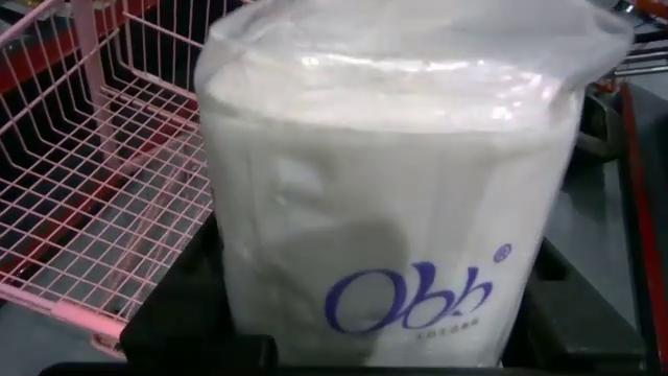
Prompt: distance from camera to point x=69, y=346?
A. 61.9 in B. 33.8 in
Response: B

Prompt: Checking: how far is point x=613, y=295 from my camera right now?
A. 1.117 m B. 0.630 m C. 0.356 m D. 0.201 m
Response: A

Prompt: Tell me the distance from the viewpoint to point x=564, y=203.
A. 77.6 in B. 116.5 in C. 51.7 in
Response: C

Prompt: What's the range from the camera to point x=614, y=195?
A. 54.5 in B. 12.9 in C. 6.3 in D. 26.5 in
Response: A

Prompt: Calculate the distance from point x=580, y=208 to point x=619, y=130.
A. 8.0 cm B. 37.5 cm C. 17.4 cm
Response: B

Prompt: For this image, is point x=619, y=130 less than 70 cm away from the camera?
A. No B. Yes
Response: A

